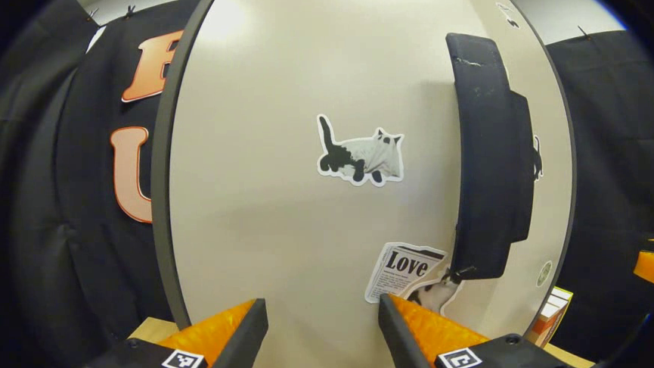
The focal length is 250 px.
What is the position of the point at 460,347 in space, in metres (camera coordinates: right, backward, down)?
(0.063, -0.074, 0.084)

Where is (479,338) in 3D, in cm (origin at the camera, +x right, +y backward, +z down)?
(7.6, -7.7, 8.4)

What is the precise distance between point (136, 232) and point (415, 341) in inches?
31.46

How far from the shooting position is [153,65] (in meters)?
0.529

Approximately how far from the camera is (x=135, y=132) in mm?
535

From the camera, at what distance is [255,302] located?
137mm

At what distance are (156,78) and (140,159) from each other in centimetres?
28.7

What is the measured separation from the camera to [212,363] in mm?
67

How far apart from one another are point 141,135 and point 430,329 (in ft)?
2.571

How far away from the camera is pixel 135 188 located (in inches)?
21.64

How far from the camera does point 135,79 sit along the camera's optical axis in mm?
519

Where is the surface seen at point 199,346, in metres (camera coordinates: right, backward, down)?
(-0.059, -0.077, 0.086)

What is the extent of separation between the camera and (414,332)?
0.322ft

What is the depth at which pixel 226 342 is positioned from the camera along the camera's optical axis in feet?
0.284

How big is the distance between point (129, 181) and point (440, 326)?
79.2 cm

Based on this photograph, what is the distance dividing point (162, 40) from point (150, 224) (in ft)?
2.249

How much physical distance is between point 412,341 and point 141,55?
96.7 centimetres

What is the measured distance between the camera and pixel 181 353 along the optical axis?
0.208 feet
